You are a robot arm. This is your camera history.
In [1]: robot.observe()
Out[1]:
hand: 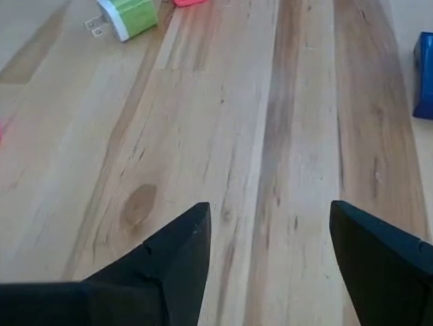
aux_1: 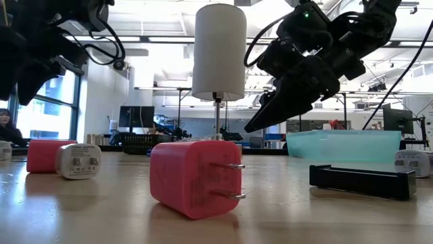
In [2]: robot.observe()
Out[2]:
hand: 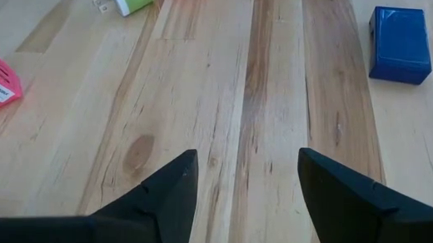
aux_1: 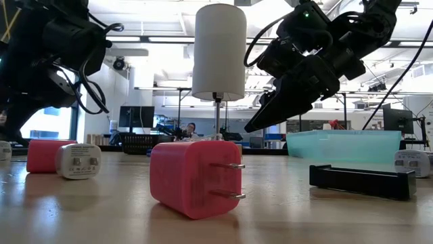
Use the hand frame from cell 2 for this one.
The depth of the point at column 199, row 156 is 18 cm.
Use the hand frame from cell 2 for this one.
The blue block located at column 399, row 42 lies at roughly 18 cm from the camera.
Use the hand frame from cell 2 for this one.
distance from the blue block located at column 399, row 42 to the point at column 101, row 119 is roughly 22 cm
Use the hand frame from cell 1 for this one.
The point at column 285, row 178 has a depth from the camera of 18 cm.
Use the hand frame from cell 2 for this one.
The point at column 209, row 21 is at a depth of 24 cm.
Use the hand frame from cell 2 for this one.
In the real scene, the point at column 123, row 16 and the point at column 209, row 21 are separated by 8 cm, point to point.
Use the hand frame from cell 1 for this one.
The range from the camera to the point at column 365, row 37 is 23 cm.
